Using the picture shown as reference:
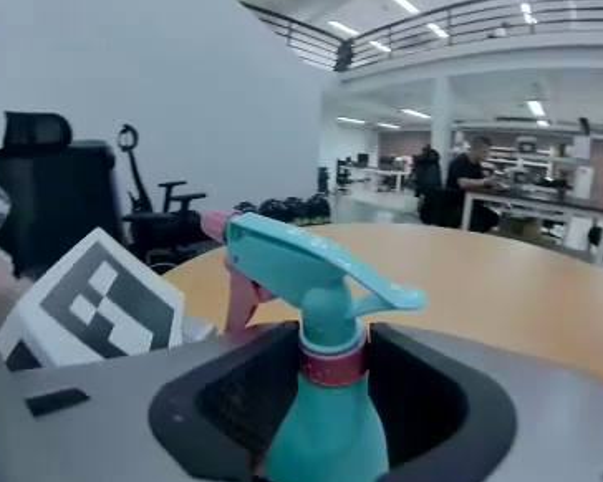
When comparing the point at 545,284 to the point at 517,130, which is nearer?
the point at 545,284

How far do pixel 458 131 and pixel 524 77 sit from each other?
54.32 inches

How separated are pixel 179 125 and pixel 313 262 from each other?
258.0 centimetres

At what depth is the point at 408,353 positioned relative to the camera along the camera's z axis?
0.081m

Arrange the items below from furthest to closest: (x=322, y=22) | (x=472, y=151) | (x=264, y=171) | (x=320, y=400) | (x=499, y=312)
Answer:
(x=322, y=22) > (x=264, y=171) > (x=472, y=151) > (x=499, y=312) > (x=320, y=400)

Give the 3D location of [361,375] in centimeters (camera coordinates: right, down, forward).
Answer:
(2.5, 6.0, 10.4)

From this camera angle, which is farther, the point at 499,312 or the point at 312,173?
the point at 312,173

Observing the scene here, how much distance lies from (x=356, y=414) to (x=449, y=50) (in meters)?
4.492

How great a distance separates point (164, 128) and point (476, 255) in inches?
98.64

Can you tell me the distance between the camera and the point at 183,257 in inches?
78.08

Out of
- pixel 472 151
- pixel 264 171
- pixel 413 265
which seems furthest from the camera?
pixel 264 171

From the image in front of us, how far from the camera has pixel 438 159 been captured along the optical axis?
8.379ft

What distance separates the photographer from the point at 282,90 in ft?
9.163

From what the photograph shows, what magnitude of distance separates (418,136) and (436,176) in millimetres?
2635

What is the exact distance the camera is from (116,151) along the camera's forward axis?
1.677 m

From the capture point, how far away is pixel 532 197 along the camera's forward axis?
5.277ft

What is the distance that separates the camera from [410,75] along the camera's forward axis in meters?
3.494

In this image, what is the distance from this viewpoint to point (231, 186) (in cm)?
267.7

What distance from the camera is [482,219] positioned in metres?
2.127

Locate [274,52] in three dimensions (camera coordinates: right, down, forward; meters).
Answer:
(-0.391, -2.290, 2.561)

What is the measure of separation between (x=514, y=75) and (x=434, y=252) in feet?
13.051

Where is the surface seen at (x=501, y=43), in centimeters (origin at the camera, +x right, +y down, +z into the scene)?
(263.5, -257.4, 207.7)

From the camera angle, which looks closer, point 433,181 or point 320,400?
point 320,400
